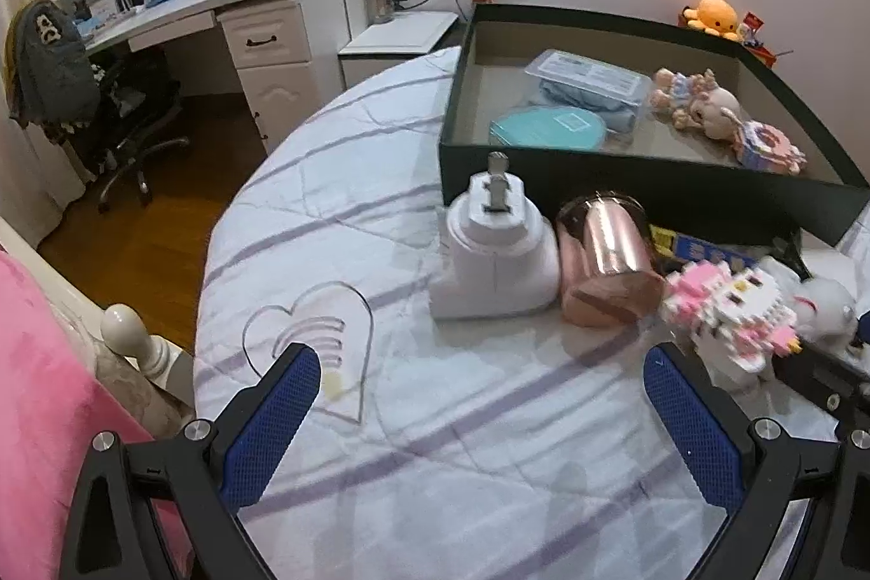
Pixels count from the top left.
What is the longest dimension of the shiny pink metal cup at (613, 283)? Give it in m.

roughly 0.059 m

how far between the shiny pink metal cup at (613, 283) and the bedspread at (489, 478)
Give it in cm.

roughly 8.7 cm

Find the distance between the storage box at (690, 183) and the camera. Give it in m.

roughly 0.168 m

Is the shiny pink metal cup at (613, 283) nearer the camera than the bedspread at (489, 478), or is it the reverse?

the bedspread

